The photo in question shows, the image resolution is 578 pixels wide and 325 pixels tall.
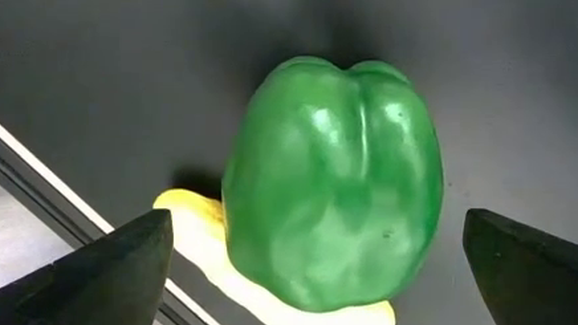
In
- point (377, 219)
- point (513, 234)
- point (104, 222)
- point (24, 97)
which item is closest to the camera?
point (513, 234)

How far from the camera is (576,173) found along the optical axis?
0.616ft

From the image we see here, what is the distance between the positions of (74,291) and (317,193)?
7.2 cm

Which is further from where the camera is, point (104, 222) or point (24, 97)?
point (104, 222)

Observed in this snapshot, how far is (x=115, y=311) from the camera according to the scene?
0.254 feet

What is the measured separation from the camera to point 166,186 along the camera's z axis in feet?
0.67

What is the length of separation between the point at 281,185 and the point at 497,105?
4.26 inches

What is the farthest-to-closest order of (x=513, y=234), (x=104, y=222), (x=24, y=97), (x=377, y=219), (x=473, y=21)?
(x=104, y=222), (x=24, y=97), (x=473, y=21), (x=377, y=219), (x=513, y=234)

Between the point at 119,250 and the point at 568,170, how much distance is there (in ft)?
0.62

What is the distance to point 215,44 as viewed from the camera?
176 mm

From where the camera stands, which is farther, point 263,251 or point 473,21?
point 473,21

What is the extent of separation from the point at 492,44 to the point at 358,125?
0.273 feet

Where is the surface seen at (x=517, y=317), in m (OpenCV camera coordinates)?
(0.047, 0.032, 0.088)

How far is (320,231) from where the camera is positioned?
12.8 centimetres

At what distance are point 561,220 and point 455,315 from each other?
0.07m

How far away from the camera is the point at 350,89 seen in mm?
124

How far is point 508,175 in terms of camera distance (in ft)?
0.62

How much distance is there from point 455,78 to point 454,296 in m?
0.11

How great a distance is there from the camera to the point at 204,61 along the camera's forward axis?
179 millimetres

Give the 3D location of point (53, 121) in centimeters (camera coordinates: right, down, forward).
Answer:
(-10.7, -1.9, 19.5)

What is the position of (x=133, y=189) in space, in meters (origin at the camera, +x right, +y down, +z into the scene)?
(-0.074, 0.013, 0.207)

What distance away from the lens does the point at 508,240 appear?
0.09 m
